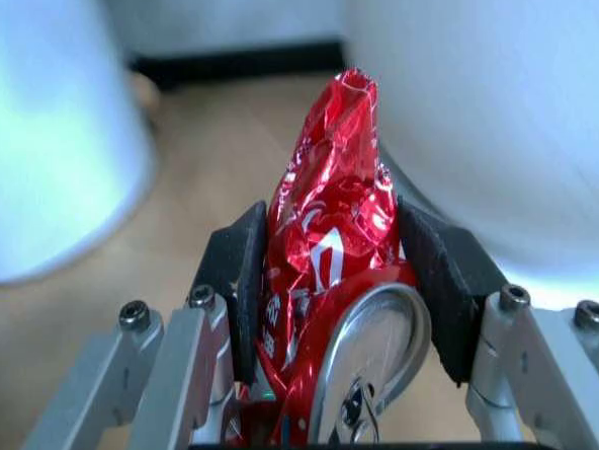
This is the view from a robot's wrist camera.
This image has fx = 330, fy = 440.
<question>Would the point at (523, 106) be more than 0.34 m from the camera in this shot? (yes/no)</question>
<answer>no</answer>
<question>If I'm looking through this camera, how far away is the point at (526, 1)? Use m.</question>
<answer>0.153 m</answer>
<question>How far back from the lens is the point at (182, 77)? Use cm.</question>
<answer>83.6 cm</answer>
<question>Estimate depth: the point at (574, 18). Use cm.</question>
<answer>14.5 cm</answer>
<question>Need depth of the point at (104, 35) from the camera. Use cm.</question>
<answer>52.3 cm</answer>
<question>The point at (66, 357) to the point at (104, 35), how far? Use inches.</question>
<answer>14.7 in</answer>
